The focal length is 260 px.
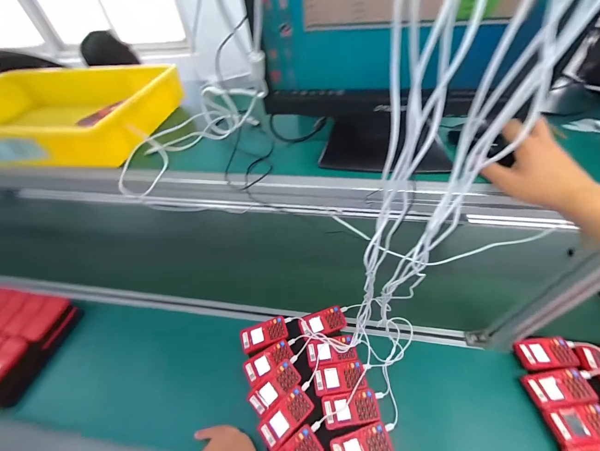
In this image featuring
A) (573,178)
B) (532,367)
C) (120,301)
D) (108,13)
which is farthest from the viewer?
(108,13)

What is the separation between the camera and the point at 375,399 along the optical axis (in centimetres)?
58.8

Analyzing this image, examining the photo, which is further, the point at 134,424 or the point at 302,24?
the point at 134,424

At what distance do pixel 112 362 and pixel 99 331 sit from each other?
0.641ft

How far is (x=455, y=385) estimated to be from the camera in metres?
0.70

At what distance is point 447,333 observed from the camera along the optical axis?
0.70 m

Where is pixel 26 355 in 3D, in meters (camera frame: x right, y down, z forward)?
(-0.657, 0.311, 0.629)

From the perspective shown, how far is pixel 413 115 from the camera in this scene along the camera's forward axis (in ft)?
0.64

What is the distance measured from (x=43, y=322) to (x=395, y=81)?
104.2 cm

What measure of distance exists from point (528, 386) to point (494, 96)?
2.351ft

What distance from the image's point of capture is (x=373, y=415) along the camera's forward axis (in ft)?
1.86

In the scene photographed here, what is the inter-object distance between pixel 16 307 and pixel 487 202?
3.723 feet

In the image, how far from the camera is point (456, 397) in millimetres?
684

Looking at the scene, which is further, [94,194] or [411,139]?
[94,194]

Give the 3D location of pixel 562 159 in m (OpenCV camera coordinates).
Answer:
(0.308, -0.077, 0.307)

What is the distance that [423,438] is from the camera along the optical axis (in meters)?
0.68

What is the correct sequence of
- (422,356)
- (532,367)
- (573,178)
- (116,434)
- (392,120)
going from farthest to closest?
1. (116,434)
2. (422,356)
3. (532,367)
4. (573,178)
5. (392,120)

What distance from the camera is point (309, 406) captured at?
57.7cm

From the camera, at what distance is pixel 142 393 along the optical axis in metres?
1.15

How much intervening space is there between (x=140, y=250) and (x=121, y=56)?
2.738ft

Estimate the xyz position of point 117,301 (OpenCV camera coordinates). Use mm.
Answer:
(-643, 266, 924)

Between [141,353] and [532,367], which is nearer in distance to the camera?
[532,367]

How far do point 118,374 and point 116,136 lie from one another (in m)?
1.01
